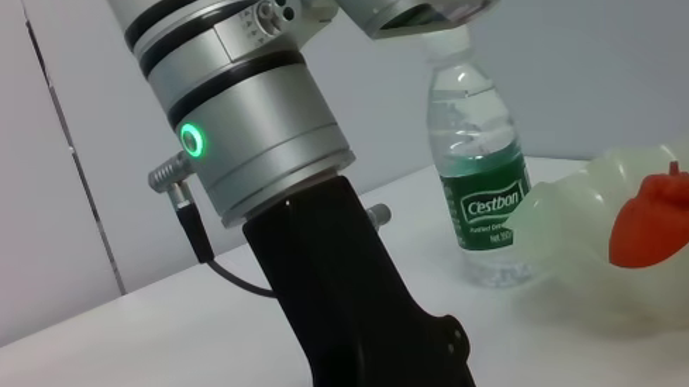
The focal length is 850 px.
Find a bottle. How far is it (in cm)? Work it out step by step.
Position in the image: (479, 163)
Opposite edges: (437, 169), (518, 145)
Size in the image = √((518 − 437)² + (169 − 145)²) = 84 px
Real size ≈ 5.7 cm
Distance = focal length × real size ÷ size in the image = 850 × 5.7 ÷ 84 = 57.7 cm
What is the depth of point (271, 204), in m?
0.314
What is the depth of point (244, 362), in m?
0.574
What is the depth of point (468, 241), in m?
0.575
